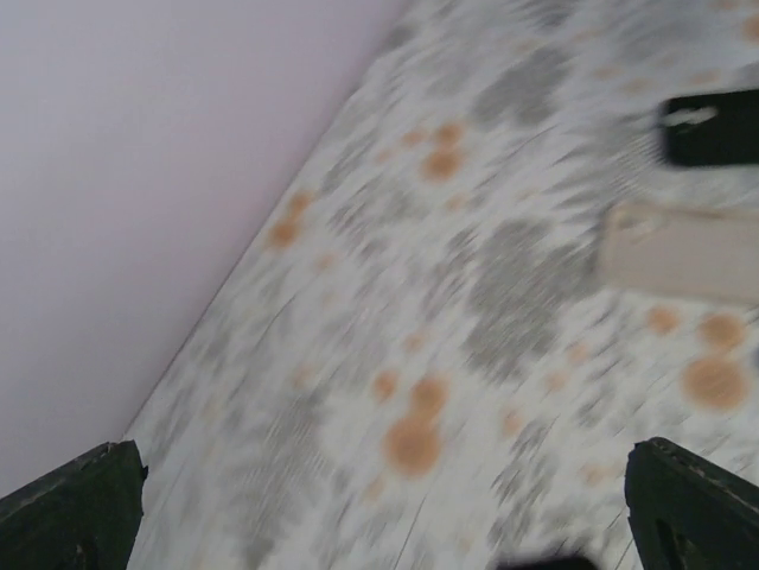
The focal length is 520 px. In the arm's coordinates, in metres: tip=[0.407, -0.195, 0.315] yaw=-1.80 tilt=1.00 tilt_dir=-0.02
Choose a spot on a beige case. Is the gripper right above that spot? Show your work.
Beige case: at (724, 254)
Going straight down, the gripper lands at: (522, 551)
Gap right in the image ≈ 0.180 m
Gap up in the image ≈ 0.200 m
Image right, in the arm's axes = (cos(yaw), sin(yaw)) = (cos(-1.80), sin(-1.80)) = (-0.227, -0.974)
Image up, in the arm's axes = (-sin(yaw), cos(yaw)) = (0.974, -0.227)
Move = gap right × image right + gap up × image up = 0.180 × (-0.227, -0.974) + 0.200 × (0.974, -0.227) = (0.154, -0.221) m
Goal = tip + move = (0.407, -0.195) + (0.154, -0.221) = (0.561, -0.416) m
Length of the move = √(0.154² + (-0.221)²) = 0.269 m
Lined up (within 0.02 m)? 0.269 ≥ 0.02, so no
